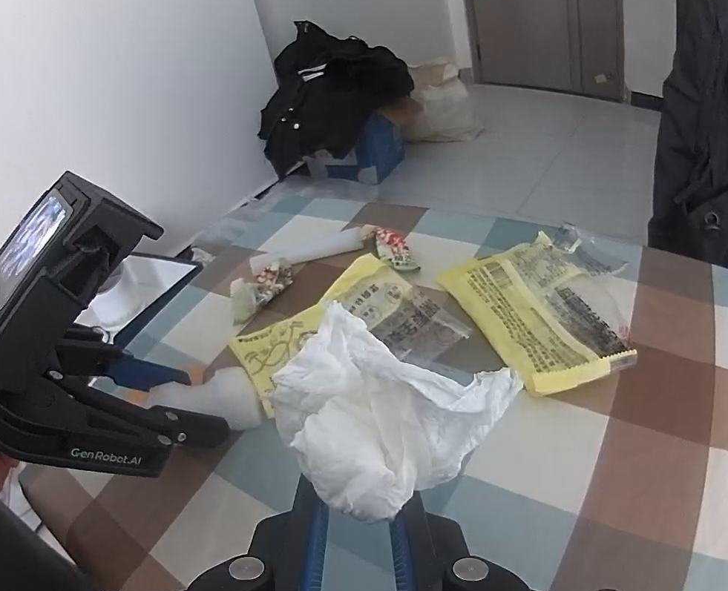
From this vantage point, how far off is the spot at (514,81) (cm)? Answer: 230.2 cm
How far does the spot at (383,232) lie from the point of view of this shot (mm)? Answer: 368 mm
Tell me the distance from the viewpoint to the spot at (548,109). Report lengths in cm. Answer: 192.7 cm
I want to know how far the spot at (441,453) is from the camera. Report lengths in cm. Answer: 9.7 cm
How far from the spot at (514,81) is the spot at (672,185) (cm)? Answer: 227.1 cm
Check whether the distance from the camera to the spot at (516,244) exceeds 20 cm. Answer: yes
